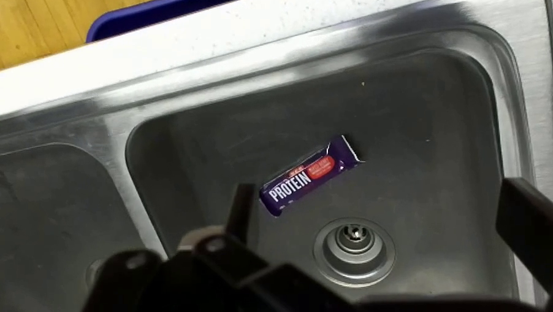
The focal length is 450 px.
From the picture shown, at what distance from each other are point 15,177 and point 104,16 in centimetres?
30.8

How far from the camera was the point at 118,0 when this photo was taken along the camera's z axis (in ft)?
4.186

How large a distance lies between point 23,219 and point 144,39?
44.2 cm

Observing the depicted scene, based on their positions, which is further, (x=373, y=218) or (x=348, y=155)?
(x=373, y=218)

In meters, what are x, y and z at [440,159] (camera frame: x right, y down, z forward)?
(0.198, 0.004, 0.533)

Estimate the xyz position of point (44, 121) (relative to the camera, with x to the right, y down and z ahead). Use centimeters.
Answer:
(-23.1, -3.4, 45.5)

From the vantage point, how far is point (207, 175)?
1.963 ft

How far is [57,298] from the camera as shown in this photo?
76.0 cm

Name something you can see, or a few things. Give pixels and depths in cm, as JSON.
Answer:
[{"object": "purple bin", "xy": [179, 3], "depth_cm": 75.6}]

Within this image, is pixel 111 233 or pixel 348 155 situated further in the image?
pixel 111 233

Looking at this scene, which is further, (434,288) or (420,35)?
(434,288)

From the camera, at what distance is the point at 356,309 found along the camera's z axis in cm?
8.3

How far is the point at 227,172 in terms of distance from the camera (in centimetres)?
59.5

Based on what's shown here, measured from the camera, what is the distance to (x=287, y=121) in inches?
21.62

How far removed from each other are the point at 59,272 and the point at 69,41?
0.859 metres

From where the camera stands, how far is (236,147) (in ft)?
1.892

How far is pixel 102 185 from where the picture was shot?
0.645 meters

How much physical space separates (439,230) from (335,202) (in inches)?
5.51
